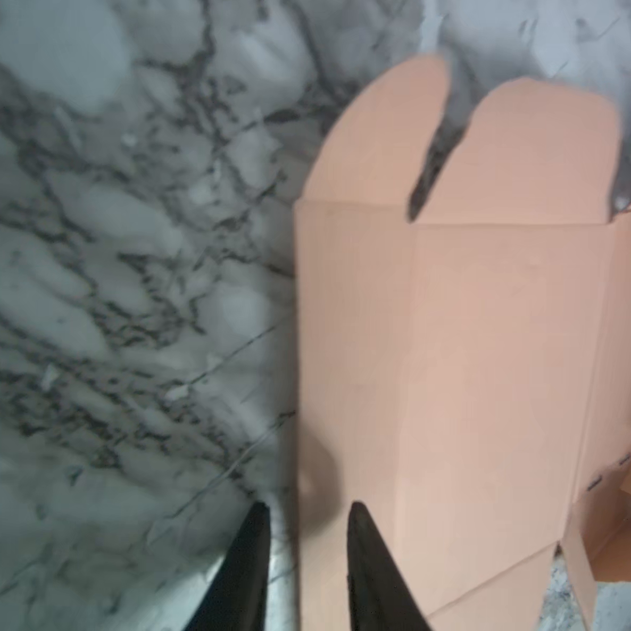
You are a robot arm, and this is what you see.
what correction lines the end effector up with the paper box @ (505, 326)? horizontal and vertical
1) right 0.073 metres / down 0.028 metres 2) left 0.073 metres / up 0.028 metres 3) right 0.073 metres / up 0.028 metres 4) left 0.073 metres / down 0.028 metres
3)
How far forward, along the gripper's axis, is the paper box from the tips of the jaws?
1) 0.051 metres 2) 0.205 metres 3) 0.102 metres 4) 0.413 metres
1)
